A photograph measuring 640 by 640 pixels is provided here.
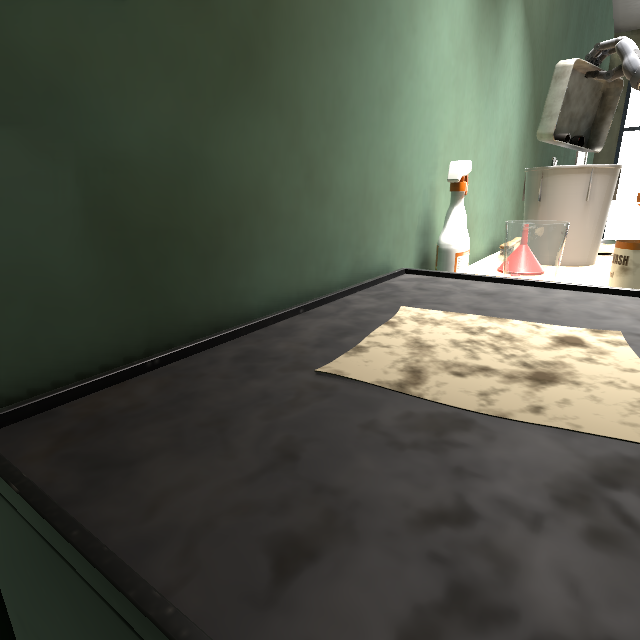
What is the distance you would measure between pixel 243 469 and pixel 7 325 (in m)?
0.206

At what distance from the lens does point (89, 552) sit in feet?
0.538

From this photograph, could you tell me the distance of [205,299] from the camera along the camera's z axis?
0.434 metres

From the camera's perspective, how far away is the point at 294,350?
0.402 m

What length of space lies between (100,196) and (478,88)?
3.420ft

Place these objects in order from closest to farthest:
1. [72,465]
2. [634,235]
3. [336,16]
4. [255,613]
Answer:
[255,613] → [72,465] → [336,16] → [634,235]

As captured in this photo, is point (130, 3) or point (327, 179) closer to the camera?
point (130, 3)

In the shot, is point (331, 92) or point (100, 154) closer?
point (100, 154)

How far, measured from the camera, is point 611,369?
0.346 meters

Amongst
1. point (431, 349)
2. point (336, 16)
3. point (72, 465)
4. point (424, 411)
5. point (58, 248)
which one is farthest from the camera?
point (336, 16)

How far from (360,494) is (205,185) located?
33.0cm

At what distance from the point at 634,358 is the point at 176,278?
0.429 metres

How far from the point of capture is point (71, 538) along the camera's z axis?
171 millimetres

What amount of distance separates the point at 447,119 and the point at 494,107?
0.396m

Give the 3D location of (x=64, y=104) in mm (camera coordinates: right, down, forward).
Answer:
(-186, -157, 299)

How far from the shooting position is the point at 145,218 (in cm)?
36.4

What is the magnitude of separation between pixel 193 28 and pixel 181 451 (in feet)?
1.208

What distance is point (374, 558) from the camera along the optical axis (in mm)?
171

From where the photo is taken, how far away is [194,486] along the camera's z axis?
0.706 ft

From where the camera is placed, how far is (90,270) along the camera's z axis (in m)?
0.333

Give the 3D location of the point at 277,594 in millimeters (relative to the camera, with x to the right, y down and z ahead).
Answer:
(-16, 105, 156)

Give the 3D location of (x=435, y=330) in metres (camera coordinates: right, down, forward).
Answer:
(0.127, 0.012, 0.450)

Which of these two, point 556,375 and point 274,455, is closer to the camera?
point 274,455
